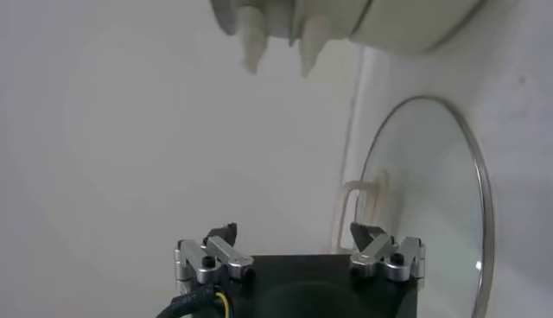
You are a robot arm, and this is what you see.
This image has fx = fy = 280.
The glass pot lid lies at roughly 27.9 centimetres from the camera.
